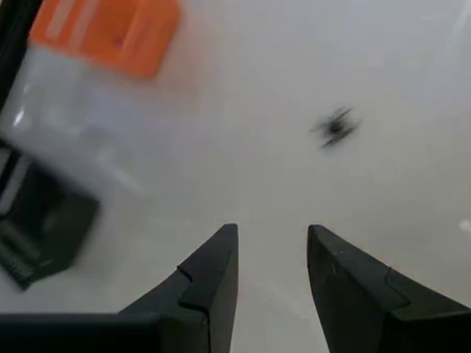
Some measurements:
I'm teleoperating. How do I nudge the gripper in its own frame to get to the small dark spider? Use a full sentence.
In gripper coordinates, the offset from the fingertips to the small dark spider is 60 millimeters to the right, 5 millimeters up and 176 millimeters forward.
